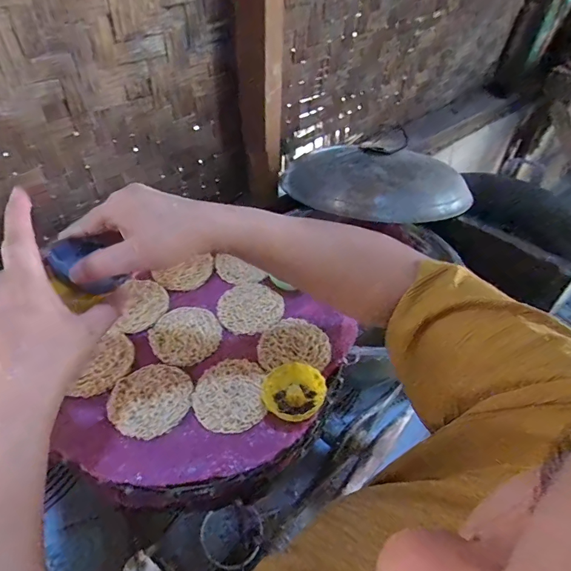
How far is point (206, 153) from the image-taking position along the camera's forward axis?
866mm

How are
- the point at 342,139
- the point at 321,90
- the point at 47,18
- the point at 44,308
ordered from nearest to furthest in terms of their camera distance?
the point at 44,308, the point at 47,18, the point at 321,90, the point at 342,139

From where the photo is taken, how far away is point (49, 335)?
25.9 cm

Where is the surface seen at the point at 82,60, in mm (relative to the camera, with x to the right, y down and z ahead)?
(-306, -340, 599)

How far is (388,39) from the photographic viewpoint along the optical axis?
107.2 centimetres

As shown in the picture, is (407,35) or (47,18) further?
(407,35)

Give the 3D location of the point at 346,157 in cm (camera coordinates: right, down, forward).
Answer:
(14.1, -29.6, 91.6)

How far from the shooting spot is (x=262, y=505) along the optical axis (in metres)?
0.603

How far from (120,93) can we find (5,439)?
0.612 metres

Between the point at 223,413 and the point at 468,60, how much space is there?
1.647 m

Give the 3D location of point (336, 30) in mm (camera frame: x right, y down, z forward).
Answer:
(121, -612, 949)

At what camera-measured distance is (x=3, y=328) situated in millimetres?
246

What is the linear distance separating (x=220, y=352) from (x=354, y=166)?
0.611 m

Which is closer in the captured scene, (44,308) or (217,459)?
(44,308)

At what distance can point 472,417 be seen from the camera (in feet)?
0.866

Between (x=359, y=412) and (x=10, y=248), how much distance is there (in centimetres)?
55.3

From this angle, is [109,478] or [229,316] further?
[229,316]

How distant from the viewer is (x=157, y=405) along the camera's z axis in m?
0.395

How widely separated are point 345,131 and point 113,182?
73.3 centimetres

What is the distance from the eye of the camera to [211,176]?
902mm

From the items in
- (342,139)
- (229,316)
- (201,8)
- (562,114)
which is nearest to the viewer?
(229,316)

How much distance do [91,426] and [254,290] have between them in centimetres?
23.4

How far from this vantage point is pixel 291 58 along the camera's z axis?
2.963ft
